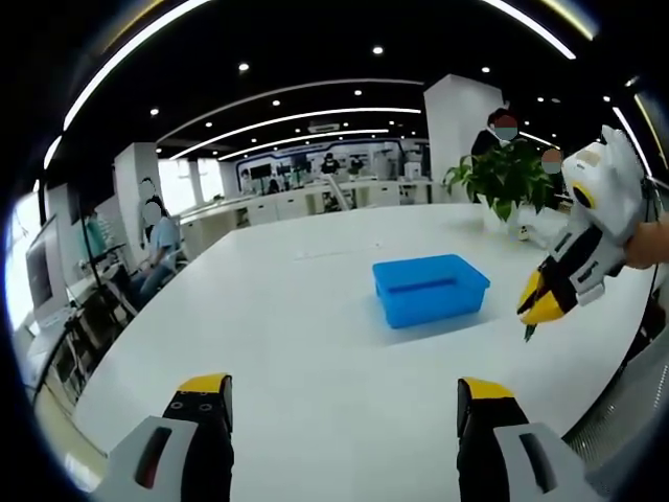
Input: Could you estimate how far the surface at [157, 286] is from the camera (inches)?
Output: 55.9 inches.
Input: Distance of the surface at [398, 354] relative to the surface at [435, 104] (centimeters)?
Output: approx 369.6 centimeters
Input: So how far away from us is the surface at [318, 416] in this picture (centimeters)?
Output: The camera is 19.3 centimeters from the surface at [318, 416].
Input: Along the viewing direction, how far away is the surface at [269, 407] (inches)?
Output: 8.0 inches.
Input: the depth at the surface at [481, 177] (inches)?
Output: That's 22.3 inches.
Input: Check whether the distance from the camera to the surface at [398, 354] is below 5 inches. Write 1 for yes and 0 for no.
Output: 0
